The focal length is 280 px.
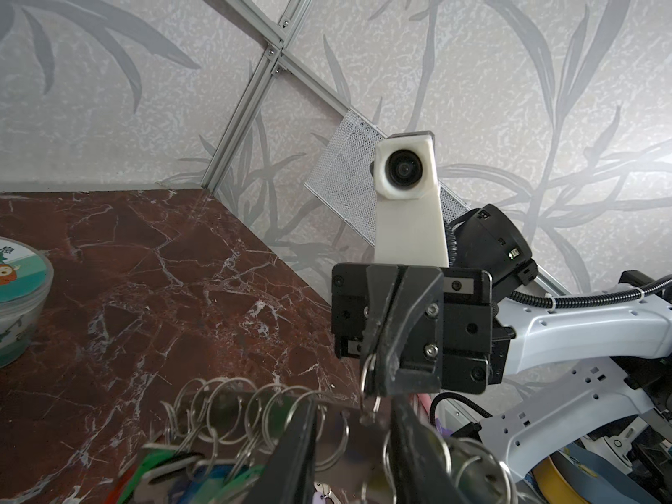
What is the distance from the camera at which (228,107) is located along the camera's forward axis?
704mm

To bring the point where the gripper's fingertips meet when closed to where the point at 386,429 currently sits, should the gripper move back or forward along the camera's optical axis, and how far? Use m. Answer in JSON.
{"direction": "forward", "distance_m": 0.019}

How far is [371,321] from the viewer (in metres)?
0.123

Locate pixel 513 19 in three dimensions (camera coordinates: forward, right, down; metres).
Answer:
(0.537, 0.355, -0.431)

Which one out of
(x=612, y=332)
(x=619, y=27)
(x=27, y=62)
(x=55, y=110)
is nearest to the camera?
(x=612, y=332)

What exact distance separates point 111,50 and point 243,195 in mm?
386

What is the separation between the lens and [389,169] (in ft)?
0.555

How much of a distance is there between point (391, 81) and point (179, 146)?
49.9cm

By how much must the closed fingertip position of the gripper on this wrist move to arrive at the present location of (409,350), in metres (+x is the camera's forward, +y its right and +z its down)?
(0.061, 0.036, 0.000)

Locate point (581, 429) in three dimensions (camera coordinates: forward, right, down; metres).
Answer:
(0.326, 0.300, 0.203)

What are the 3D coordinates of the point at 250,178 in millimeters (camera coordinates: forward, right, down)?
(784, -227, -187)

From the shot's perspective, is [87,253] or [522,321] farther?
[87,253]

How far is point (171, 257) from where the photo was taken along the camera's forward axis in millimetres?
515

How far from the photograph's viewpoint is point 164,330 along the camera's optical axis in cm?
40.8

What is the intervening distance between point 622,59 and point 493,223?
57.7 centimetres

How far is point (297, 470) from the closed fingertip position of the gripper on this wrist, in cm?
3.1

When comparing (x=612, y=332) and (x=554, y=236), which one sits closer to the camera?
(x=612, y=332)

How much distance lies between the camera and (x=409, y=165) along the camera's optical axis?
0.166 meters

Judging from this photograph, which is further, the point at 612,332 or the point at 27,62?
the point at 27,62

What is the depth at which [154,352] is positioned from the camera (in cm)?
37.9

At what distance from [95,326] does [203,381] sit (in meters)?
0.138

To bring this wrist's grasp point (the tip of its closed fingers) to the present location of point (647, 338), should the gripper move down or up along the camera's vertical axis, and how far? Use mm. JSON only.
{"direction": "down", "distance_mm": 30}

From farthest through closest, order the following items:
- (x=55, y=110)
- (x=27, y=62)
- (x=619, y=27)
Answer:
(x=619, y=27), (x=55, y=110), (x=27, y=62)

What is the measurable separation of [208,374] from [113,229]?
28.0 cm

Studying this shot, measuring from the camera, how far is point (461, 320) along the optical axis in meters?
0.170

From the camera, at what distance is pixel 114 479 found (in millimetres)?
273

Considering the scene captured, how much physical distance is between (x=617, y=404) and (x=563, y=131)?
18.90 inches
